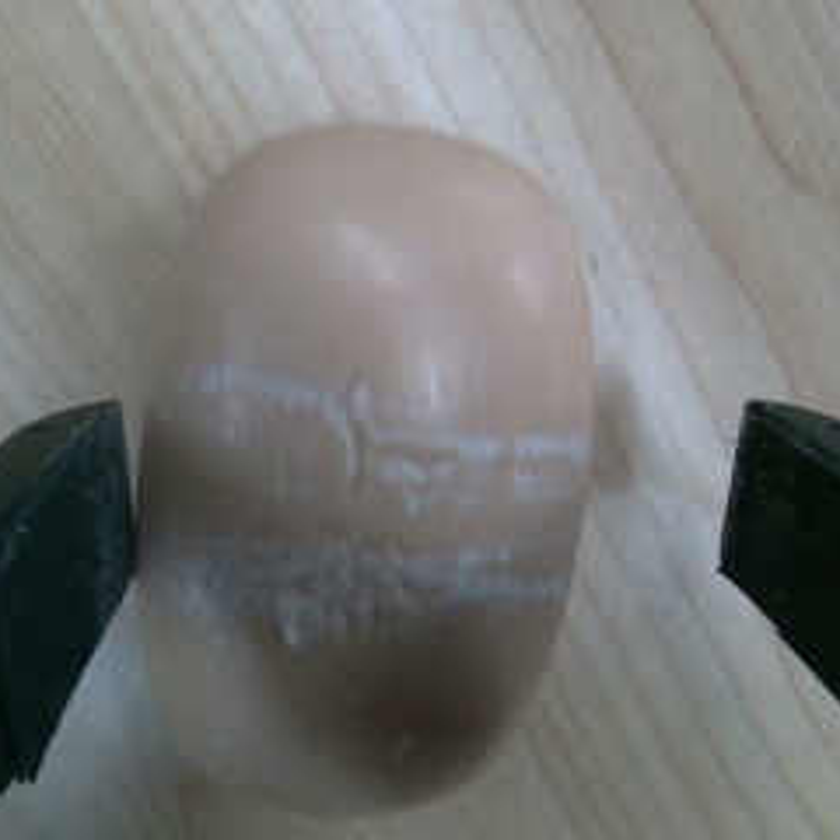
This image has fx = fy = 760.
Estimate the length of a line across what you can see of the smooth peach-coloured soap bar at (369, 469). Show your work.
Physical size ≈ 5.2 cm
Edge pixels: (144, 432), (583, 505)
Apparent size = √((583 − 144)² + (505 − 432)²) = 445 px
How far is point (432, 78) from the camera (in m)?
0.108
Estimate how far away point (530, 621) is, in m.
0.089
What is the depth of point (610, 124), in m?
0.111
